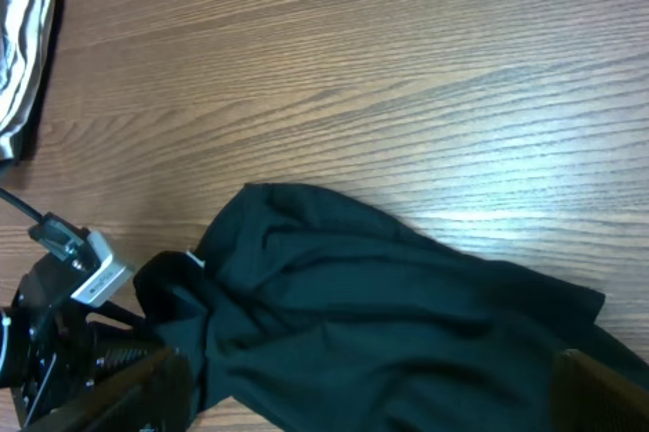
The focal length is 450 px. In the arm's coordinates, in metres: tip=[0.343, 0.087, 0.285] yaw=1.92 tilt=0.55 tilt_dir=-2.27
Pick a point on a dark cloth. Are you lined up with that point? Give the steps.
Dark cloth: pixel (382, 339)
Going straight down, the gripper lands at: (472, 266)
Gap right in the picture ≈ -0.073 m
Gap up in the picture ≈ -0.064 m
Picture right, in the arm's axes = (cos(yaw), sin(yaw)) = (cos(1.92), sin(1.92)) = (-0.342, 0.940)
Picture up, in the arm's axes = (-sin(yaw), cos(yaw)) = (-0.940, -0.342)
Move = gap right × picture right + gap up × picture up = -0.073 × (-0.342, 0.940) + (-0.064) × (-0.940, -0.342) = (0.085, -0.047) m
New position = tip + move = (0.343, 0.087) + (0.085, -0.047) = (0.428, 0.040) m
Length of the move = √(0.085² + (-0.047)²) = 0.097 m
Lined up (within 0.02 m)? 0.097 ≥ 0.02, so no
